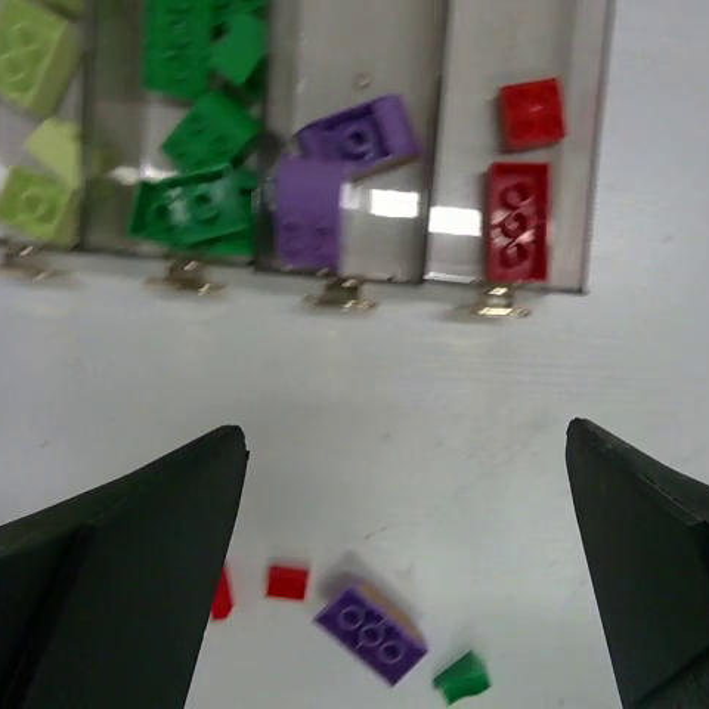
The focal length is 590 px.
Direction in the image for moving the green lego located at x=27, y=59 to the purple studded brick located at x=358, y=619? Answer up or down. Down
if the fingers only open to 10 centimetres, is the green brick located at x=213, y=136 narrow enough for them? Yep
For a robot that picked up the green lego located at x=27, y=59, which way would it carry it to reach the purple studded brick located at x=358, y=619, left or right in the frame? Right
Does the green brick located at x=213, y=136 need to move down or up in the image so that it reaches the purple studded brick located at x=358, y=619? Down
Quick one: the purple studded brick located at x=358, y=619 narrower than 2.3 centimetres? Nope
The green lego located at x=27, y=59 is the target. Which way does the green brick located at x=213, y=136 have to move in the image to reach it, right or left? Left
